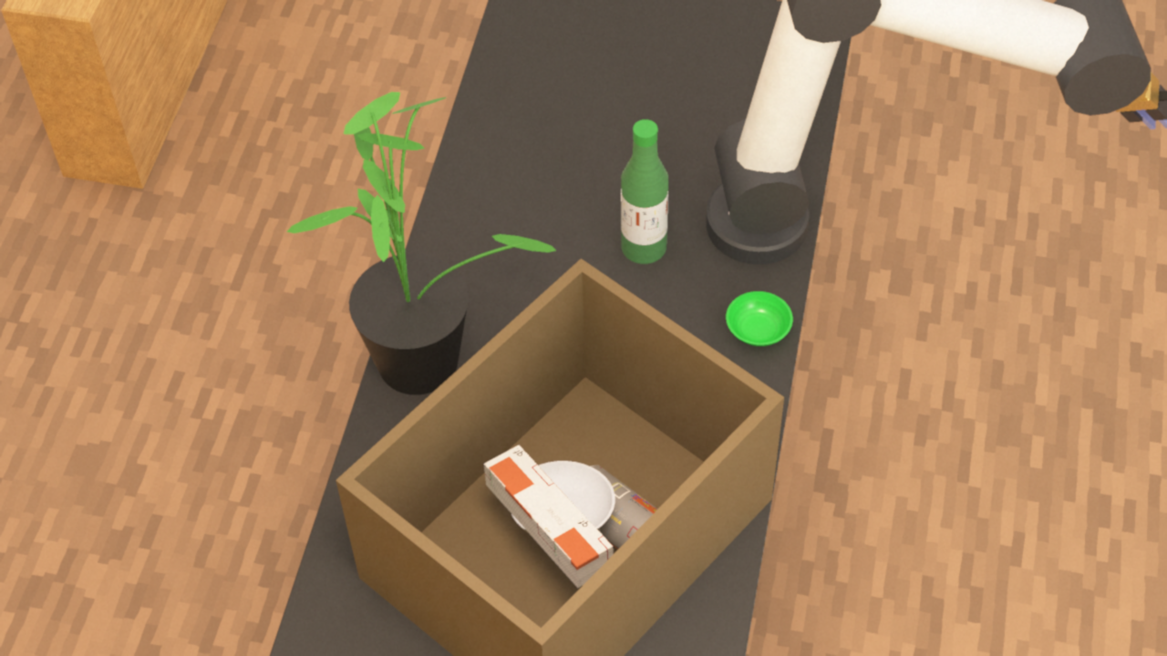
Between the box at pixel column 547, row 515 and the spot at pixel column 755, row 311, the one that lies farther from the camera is the spot at pixel column 755, row 311.
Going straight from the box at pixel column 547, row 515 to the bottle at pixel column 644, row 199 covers 0.48 m.
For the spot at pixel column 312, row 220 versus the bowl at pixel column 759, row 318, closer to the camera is the spot at pixel column 312, row 220.
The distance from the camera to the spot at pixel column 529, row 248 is 2.25 m.
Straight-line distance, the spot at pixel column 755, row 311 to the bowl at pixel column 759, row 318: 0.01 m.
